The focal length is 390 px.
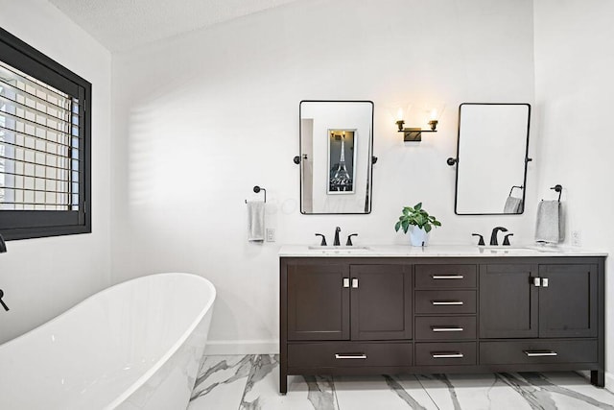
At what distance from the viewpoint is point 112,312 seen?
246 cm

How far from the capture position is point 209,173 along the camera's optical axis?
10.4ft

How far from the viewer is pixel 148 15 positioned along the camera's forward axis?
2812mm

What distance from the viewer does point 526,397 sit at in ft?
7.93

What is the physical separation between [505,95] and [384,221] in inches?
57.0

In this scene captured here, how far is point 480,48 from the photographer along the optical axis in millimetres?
3266

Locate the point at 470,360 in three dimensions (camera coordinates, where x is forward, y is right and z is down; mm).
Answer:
(2570, 1064, 1011)

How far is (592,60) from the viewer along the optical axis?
2.66 metres

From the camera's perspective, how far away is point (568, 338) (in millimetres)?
2586

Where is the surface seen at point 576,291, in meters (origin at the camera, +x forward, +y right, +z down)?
(2.59, 1.76, 0.57)

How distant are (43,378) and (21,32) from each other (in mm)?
1811

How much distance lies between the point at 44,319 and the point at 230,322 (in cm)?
128

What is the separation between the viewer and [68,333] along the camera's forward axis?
2.07 metres

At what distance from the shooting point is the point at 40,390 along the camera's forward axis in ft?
5.85

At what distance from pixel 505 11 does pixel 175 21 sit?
266 cm

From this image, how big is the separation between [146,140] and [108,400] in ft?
6.35

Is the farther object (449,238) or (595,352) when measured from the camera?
(449,238)

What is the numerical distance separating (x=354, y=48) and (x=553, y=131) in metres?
1.69

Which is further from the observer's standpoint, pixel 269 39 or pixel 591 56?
pixel 269 39

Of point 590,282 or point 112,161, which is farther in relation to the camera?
point 112,161

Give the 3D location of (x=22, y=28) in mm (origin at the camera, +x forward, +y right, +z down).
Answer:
(2168, -1561, -969)
